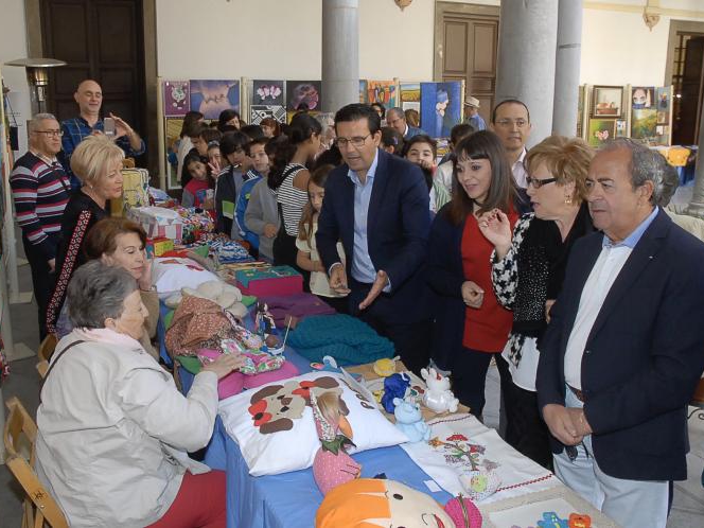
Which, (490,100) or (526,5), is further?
(490,100)

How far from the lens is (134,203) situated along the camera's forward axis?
5778 millimetres

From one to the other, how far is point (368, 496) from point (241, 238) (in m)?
4.02

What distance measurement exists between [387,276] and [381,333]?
51cm

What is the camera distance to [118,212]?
215 inches

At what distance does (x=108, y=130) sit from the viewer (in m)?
6.23

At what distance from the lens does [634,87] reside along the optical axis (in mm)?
14830

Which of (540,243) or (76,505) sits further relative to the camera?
(540,243)

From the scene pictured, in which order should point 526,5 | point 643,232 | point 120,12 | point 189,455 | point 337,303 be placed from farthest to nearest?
point 120,12 > point 526,5 > point 337,303 > point 189,455 > point 643,232

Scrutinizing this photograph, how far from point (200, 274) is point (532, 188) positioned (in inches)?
83.7

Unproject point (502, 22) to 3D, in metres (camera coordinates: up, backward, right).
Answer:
(1.79, -4.97, 1.11)

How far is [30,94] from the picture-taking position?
9.81 meters

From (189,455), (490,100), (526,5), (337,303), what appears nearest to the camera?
(189,455)

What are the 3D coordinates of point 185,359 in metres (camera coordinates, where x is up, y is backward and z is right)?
(-0.41, -2.87, -0.72)

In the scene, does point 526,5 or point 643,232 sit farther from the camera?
point 526,5

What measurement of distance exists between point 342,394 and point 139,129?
10.0m

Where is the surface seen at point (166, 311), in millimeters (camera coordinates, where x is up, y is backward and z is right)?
(-261, -3707, -1024)

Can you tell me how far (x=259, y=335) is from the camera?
124 inches

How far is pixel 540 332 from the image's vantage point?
8.68ft

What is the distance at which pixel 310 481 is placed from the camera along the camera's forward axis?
80.2 inches

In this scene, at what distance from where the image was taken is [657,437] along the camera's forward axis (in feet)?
6.86

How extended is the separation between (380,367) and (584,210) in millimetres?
1025

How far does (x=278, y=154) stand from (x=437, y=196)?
1.20 metres
